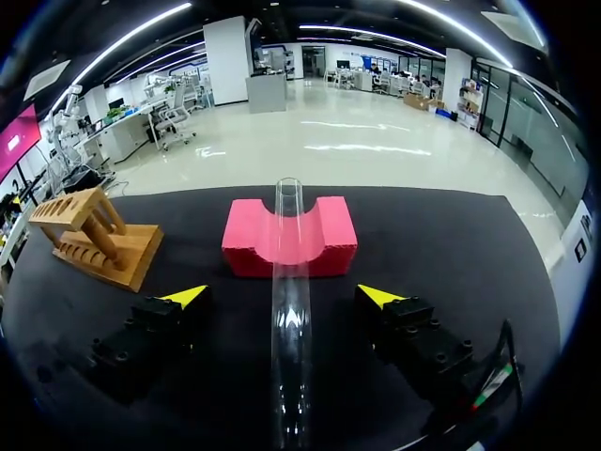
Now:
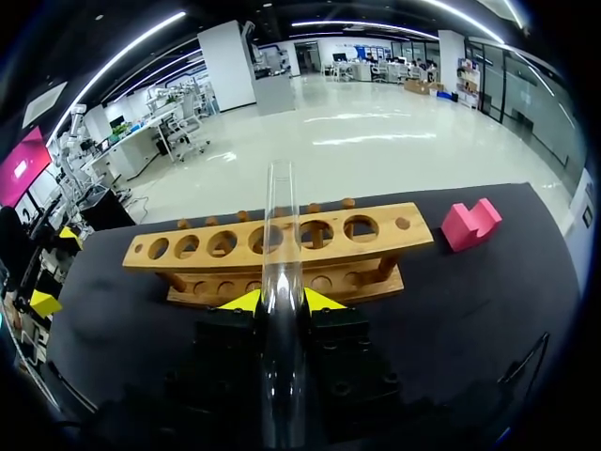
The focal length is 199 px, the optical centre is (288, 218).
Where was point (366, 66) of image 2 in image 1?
[369, 76]
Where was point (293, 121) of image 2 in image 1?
[280, 122]
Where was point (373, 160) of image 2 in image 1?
[350, 167]
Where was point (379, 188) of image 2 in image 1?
hidden
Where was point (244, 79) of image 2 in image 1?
[242, 75]
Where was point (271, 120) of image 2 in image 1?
[260, 119]
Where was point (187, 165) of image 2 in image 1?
[171, 155]
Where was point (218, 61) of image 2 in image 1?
[219, 55]
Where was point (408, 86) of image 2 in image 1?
[407, 100]
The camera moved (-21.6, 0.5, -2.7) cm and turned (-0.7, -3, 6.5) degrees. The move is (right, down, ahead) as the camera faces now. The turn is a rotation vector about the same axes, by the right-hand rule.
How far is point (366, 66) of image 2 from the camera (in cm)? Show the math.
In image 1: (369, 76)
Lens distortion: too large to triangulate
Depth by eye ≈ 437.6 cm
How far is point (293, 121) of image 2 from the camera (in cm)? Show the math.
In image 1: (280, 122)
Lens distortion: too large to triangulate
Depth by eye ≈ 279.9 cm
